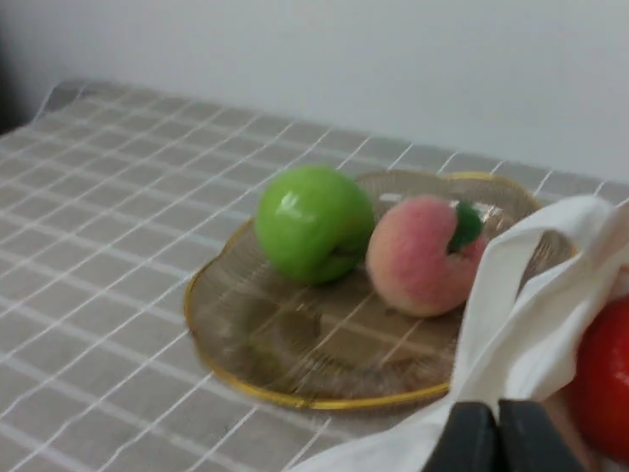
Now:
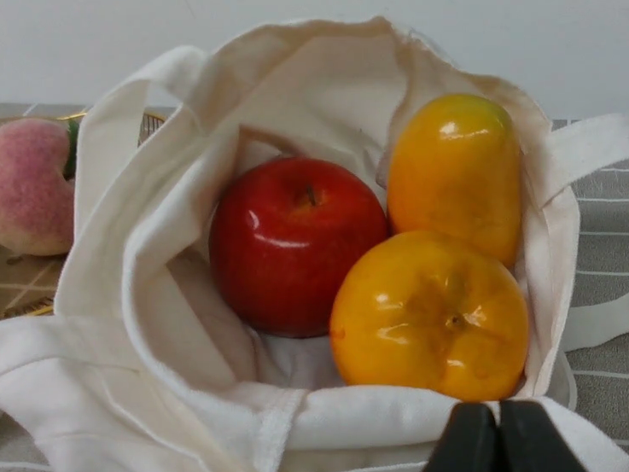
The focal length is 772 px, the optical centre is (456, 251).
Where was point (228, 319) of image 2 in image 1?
[577, 438]
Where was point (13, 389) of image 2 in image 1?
[403, 464]
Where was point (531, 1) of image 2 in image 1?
out of view
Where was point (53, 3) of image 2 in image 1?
[442, 67]
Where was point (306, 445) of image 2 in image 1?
out of view
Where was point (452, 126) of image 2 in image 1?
out of view
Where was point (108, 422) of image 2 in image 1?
out of view
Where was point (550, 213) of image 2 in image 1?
out of view
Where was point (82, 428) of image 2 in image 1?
out of view
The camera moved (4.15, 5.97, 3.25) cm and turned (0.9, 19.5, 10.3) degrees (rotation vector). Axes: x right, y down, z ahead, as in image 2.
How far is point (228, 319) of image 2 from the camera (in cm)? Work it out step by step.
Match in image 1: (577, 438)
Lens distortion: small
Without the rotation = (577, 438) rotated by (-0.9, -19.5, -10.3) degrees = (346, 450)
Shift in y = 450 − 319 = 131 px
Pixels from centre = 450 − 251 = 199 px
Depth = (focal length × move down − pixels from centre × move ahead) ÷ shift = (772 × 5.97 − 199 × 3.25) ÷ 131 = (4608.84 − 646.75) ÷ 131 = 3962.09 ÷ 131 = 30.2 cm
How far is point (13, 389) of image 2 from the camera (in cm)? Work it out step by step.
Match in image 1: (403, 464)
Lens distortion: small
Without the rotation = (403, 464) rotated by (-0.9, -19.5, -10.3) degrees = (168, 526)
Shift in x = 168 − 13 = 155 px
Pixels from centre = 168 − 456 = -288 px
Depth = (focal length × move right − pixels from centre × move ahead) ÷ shift = (772 × 4.15 − (-288) × 3.25) ÷ 155 = (3203.8 − (-936)) ÷ 155 = 4139.8 ÷ 155 = 26.7 cm
